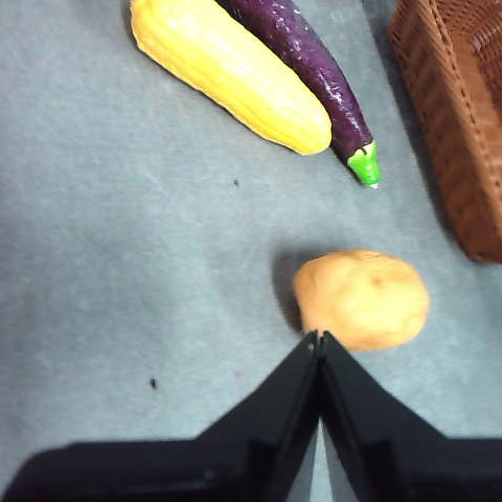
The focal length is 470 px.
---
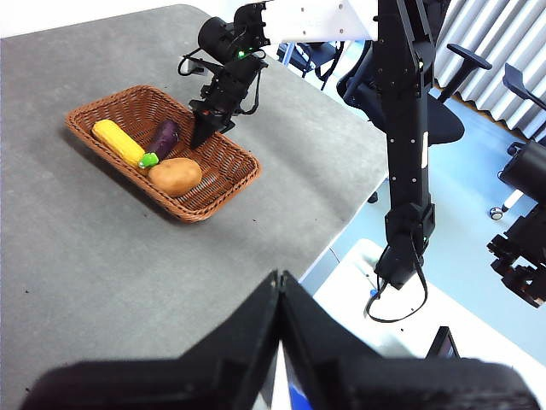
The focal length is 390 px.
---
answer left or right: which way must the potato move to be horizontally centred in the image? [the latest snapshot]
right
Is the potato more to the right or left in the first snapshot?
right
